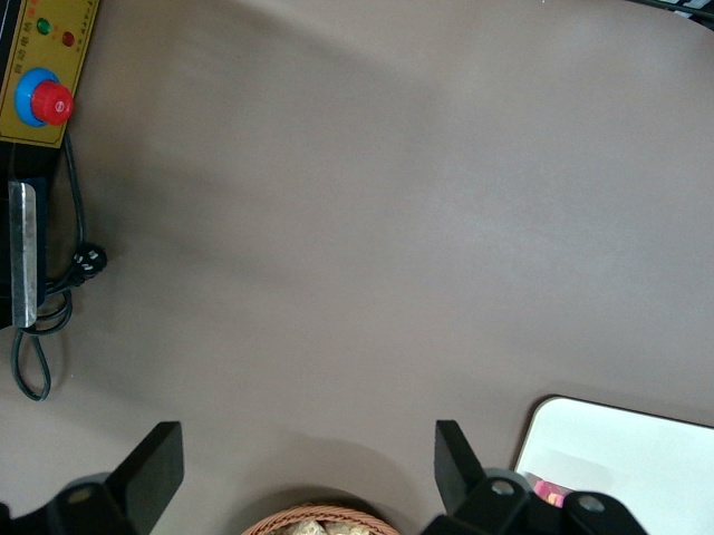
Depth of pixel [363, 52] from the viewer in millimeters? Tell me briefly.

The distance between the lens and pixel [363, 52] is 477 mm.

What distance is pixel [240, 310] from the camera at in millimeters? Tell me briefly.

The camera sees pixel [240, 310] at a depth of 530 mm.

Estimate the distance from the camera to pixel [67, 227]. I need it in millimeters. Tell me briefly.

The depth at pixel [67, 227] is 518 mm.

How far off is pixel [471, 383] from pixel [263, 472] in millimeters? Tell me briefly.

The distance of pixel [263, 472] from pixel [471, 383] is about 295 mm.

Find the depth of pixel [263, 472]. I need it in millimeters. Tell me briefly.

Along the camera's viewing axis, pixel [263, 472] is 569 mm out.

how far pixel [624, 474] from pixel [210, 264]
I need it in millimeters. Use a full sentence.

The direct distance between pixel [624, 474] and pixel [210, 264] works out to 590 mm.

